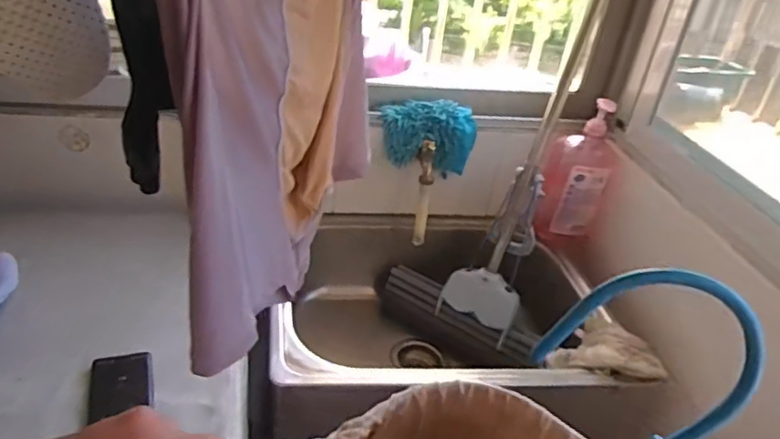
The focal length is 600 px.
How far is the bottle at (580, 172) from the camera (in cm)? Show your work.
Opposite edges: (596, 99), (571, 244)
Real size ≈ 28.6 cm
Size in pixels = √((596 - 571)² + (244 - 99)²) = 147 px
Depth = focal length · real size / size in pixels = 600 · 28.6 / 147 = 116.7 cm
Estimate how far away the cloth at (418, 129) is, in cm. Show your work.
Opposite edges: (382, 137), (476, 136)
Real size ≈ 18.4 cm
Size in pixels = √((476 - 382)² + (137 - 136)²) = 94 px
Depth = focal length · real size / size in pixels = 600 · 18.4 / 94 = 117.4 cm
